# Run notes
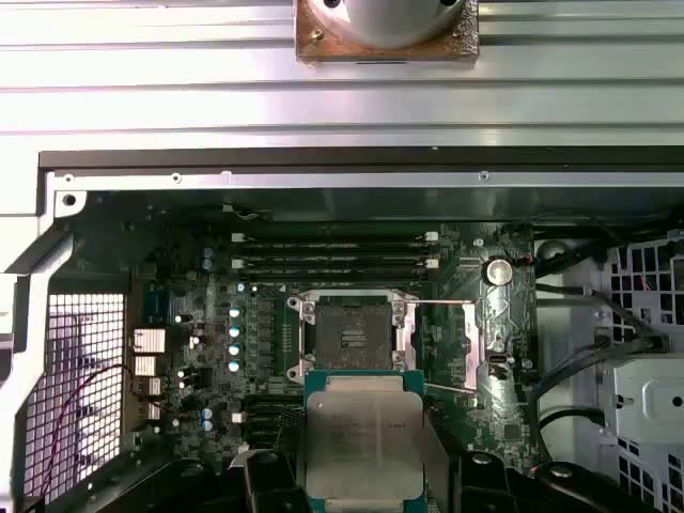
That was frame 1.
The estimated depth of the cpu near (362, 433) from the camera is 6.1 inches.
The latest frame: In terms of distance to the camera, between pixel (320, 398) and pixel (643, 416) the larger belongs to pixel (643, 416).
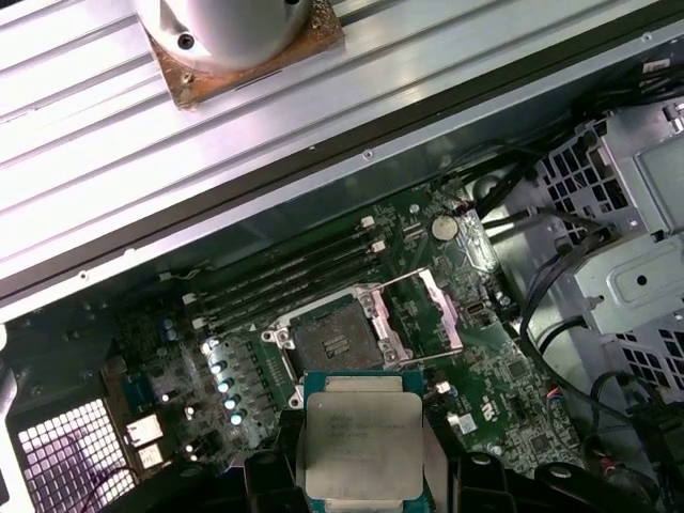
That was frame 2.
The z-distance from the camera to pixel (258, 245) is 12.7 inches.
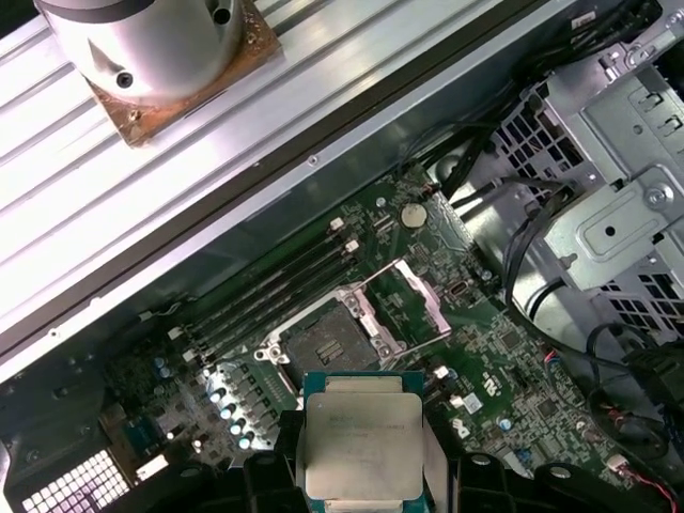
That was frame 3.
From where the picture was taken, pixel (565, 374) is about 12.9 inches away.
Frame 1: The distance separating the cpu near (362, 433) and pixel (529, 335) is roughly 8.7 inches.
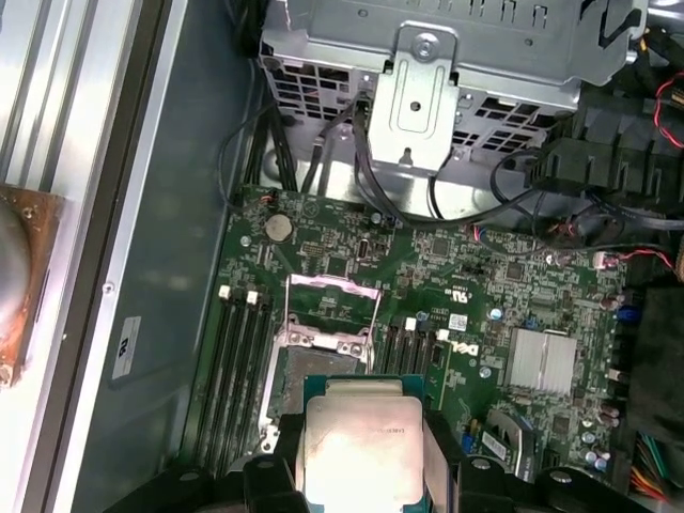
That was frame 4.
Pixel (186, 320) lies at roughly 11.1 inches from the camera.
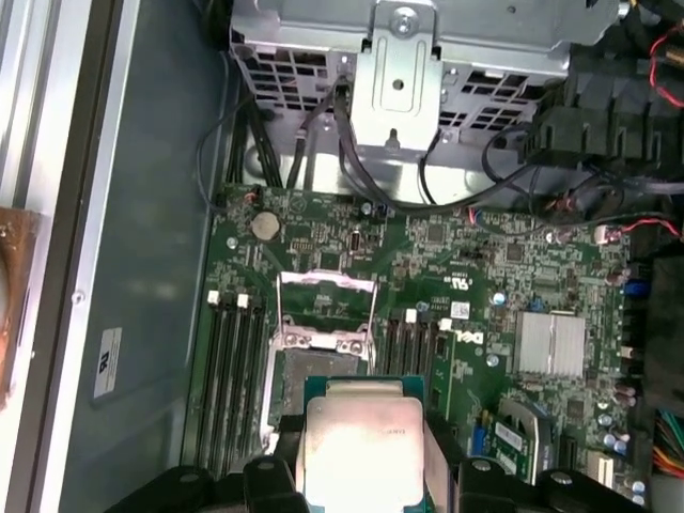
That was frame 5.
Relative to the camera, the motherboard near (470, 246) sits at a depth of 12.1 inches.
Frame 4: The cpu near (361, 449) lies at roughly 5.9 inches from the camera.
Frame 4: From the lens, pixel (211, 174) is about 10.9 inches away.
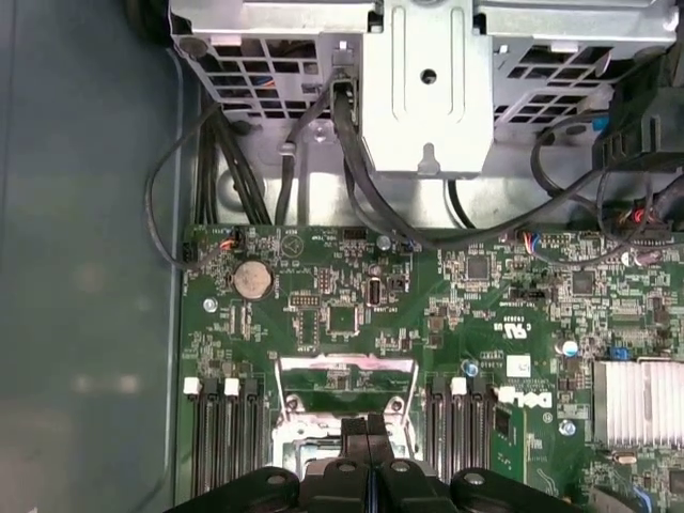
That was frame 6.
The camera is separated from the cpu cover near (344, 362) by 9.0 inches.
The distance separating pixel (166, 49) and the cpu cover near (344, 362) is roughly 7.3 inches.
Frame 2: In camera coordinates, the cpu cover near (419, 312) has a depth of 13.0 inches.
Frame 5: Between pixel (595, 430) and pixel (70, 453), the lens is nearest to pixel (70, 453).
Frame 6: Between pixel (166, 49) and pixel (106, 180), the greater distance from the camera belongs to pixel (166, 49).
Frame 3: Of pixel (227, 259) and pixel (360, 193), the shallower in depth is pixel (227, 259).
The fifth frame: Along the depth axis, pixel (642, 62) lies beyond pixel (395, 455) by 3.5 inches.
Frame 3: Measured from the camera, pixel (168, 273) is 7.5 inches away.
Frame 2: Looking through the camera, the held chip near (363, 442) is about 6.0 inches away.
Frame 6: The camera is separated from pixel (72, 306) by 5.3 inches.
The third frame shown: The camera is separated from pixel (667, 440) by 12.0 inches.
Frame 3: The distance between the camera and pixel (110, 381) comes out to 13.0 inches.
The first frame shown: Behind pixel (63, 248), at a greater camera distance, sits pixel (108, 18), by 6.4 inches.
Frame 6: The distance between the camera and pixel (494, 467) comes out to 8.5 inches.
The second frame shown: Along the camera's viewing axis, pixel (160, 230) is 7.5 inches out.
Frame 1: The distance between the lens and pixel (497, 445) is 12.7 inches.
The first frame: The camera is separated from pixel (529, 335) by 12.9 inches.
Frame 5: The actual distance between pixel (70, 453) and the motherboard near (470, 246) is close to 10.2 inches.
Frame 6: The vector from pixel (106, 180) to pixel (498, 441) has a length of 8.5 inches.
